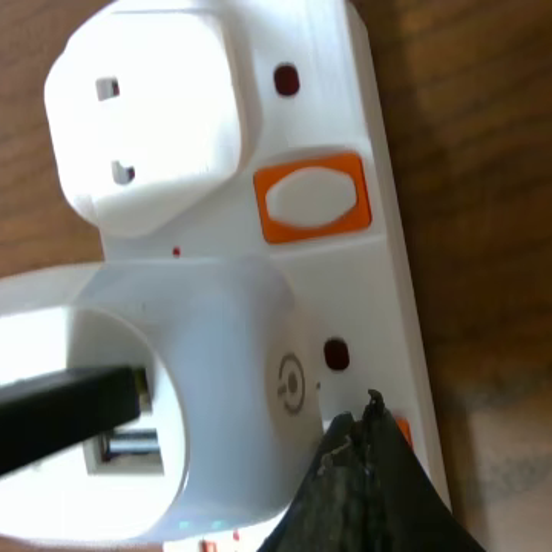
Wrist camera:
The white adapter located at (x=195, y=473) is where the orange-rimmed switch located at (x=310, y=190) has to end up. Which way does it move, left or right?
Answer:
Left
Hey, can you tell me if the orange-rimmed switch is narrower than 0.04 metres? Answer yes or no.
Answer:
Yes
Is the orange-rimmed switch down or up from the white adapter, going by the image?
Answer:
Up
